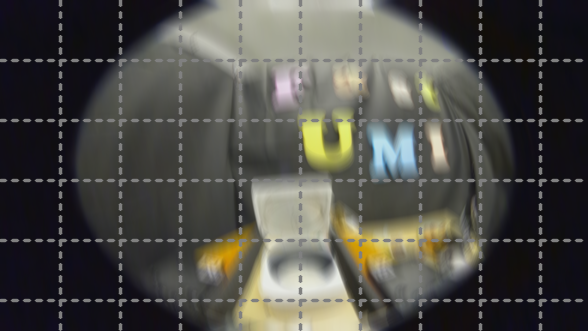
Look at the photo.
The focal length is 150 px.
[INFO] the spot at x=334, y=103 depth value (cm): 88.0
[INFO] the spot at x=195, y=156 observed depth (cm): 72.5
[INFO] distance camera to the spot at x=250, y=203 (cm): 99.5
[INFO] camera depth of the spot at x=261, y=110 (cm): 99.5
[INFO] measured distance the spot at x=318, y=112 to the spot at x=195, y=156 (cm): 84.2
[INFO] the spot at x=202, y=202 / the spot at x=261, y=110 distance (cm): 82.4
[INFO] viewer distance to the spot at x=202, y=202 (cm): 72.9
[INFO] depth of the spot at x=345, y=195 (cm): 87.8
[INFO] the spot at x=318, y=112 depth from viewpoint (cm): 90.4
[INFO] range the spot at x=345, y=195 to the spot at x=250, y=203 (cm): 66.5
